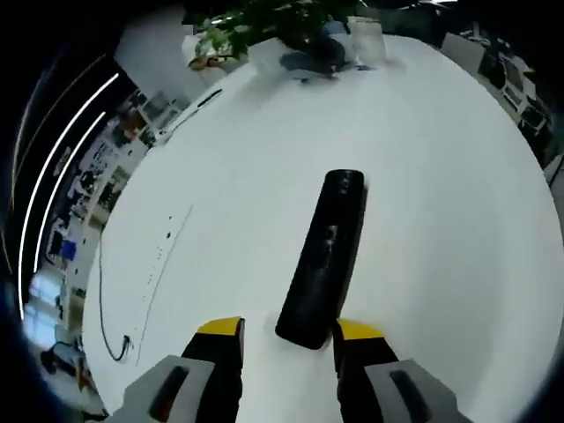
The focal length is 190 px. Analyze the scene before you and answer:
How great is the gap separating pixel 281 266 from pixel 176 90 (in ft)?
8.576

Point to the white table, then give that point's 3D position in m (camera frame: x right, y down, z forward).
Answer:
(441, 220), at (0.131, -0.005, 0.125)

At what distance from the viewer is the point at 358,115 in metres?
0.215

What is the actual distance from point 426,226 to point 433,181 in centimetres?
5.4

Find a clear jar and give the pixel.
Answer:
(366, 40)

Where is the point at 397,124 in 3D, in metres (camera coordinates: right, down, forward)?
(0.137, -0.131, 0.186)

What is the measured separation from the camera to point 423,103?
191 mm

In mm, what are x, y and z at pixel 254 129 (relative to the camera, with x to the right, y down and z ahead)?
(-63, -160, 277)

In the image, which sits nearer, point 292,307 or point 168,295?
point 292,307

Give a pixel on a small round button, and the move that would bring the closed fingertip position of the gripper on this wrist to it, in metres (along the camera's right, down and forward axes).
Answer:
(330, 233), offset (0.032, -0.045, 0.018)

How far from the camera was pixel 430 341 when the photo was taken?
3.52 inches

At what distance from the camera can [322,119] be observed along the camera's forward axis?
23.3 cm

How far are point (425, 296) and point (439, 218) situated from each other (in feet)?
0.229

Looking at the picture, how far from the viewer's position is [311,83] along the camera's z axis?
12.16 inches

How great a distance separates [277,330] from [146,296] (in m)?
0.221

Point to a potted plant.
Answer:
(282, 22)

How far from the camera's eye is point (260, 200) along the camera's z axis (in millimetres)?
199

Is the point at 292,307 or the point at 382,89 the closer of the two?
the point at 292,307

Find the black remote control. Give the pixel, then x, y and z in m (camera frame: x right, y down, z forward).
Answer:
(322,260), at (0.023, 0.025, 0.135)

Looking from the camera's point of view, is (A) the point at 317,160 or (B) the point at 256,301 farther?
(A) the point at 317,160

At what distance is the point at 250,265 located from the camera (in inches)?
6.62

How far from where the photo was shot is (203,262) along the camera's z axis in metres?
0.190
